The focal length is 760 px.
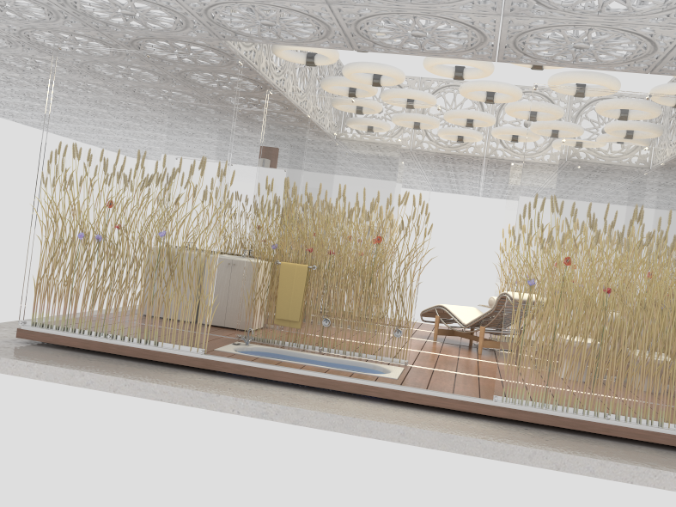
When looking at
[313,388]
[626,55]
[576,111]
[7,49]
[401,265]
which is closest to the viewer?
[626,55]

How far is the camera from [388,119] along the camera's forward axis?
7654 mm

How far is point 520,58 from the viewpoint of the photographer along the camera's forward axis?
617 cm

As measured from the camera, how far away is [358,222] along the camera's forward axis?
770 cm

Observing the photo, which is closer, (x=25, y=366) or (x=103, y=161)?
(x=25, y=366)

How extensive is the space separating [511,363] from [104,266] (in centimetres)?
365

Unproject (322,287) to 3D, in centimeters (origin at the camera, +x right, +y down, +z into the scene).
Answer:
(-16, 35, 775)

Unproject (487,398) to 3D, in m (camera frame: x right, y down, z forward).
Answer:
(1.24, 1.20, 6.36)

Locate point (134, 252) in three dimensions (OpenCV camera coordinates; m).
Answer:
(-1.82, -0.01, 6.78)

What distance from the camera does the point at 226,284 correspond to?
340 inches

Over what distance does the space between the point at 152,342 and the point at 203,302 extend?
59 cm

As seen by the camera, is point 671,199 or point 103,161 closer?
point 671,199

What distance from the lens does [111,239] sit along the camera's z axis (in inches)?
269

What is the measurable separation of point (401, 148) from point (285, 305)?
1970 mm

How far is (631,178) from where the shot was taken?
6.06m

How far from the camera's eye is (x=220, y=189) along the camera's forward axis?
665 centimetres

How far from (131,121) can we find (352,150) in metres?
2.20

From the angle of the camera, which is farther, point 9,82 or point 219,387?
point 9,82

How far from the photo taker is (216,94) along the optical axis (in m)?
6.66

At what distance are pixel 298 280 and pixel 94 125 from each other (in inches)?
96.8

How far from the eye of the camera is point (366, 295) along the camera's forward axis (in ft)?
25.2

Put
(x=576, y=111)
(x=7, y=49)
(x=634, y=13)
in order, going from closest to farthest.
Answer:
1. (x=634, y=13)
2. (x=576, y=111)
3. (x=7, y=49)

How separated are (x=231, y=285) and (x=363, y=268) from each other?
1.76 m
